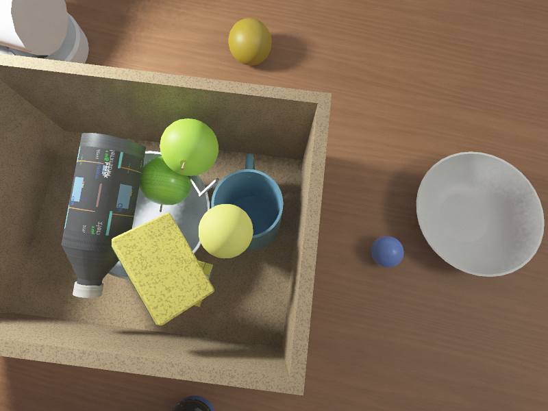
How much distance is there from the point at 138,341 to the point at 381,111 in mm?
476

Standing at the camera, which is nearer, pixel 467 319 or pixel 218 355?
pixel 218 355

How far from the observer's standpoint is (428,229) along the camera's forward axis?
0.503 metres

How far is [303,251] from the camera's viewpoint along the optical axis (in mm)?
338

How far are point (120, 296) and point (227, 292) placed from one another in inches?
5.79

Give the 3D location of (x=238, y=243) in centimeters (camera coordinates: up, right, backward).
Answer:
(-3.8, -3.6, -34.5)

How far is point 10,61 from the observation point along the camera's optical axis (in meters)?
0.382

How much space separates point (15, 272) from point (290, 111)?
16.83 inches

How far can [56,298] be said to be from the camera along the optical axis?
1.584 ft

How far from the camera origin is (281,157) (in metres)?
0.538

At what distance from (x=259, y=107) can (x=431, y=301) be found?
357mm

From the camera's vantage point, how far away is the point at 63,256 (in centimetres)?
49.7

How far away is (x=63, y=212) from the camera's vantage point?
512 mm

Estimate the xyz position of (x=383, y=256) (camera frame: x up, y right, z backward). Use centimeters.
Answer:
(-6.9, 14.8, -46.9)

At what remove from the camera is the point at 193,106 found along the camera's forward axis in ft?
1.369

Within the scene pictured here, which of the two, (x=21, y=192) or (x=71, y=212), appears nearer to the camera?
(x=71, y=212)

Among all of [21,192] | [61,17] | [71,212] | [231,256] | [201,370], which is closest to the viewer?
[201,370]
